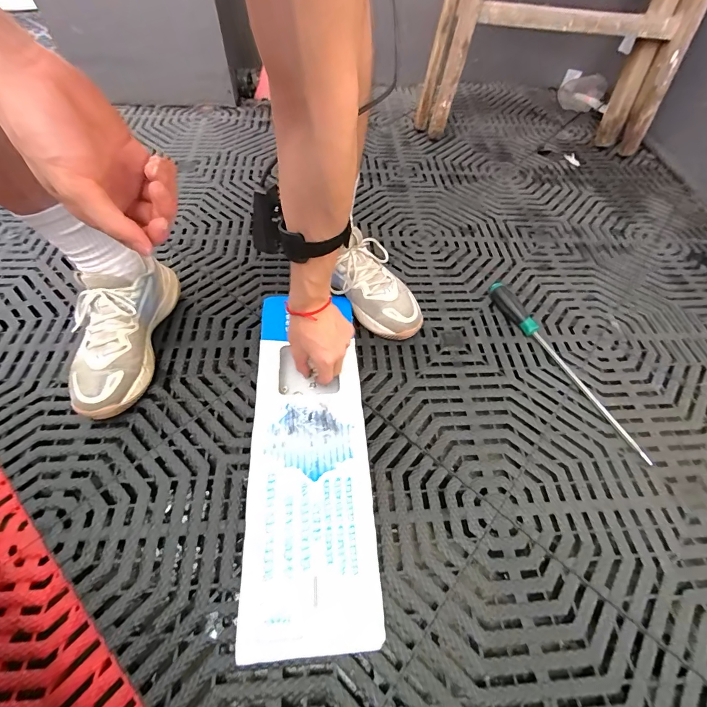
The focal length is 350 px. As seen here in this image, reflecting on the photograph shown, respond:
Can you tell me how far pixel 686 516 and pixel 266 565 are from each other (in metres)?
0.539

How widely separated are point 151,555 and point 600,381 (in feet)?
2.250

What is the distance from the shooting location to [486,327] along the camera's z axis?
2.095 feet

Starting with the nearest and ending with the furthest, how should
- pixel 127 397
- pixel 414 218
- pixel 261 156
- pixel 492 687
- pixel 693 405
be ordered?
1. pixel 492 687
2. pixel 127 397
3. pixel 693 405
4. pixel 414 218
5. pixel 261 156

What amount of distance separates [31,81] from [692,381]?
2.837ft

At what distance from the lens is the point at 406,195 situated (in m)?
0.843

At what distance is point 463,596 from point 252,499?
0.268 meters

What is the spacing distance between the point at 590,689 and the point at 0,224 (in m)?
1.199

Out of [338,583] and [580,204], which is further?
[580,204]

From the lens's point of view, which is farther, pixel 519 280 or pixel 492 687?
pixel 519 280

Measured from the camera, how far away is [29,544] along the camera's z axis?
0.409m

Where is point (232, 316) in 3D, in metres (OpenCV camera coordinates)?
(-0.214, -0.066, 0.625)

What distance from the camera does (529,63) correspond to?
1148 millimetres

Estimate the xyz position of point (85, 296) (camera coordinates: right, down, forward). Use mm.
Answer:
(-371, -79, 491)

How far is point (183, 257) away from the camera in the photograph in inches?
27.21

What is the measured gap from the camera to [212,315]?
2.042 feet

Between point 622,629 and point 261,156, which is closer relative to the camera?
point 622,629

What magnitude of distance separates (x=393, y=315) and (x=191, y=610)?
45.9 centimetres

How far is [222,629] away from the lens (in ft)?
1.234

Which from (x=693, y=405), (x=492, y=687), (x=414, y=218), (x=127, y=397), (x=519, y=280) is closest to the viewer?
(x=492, y=687)

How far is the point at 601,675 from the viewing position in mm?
375

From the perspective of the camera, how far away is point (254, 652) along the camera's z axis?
347 mm

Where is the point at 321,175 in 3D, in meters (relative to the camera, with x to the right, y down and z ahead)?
(-0.026, -0.143, 0.284)
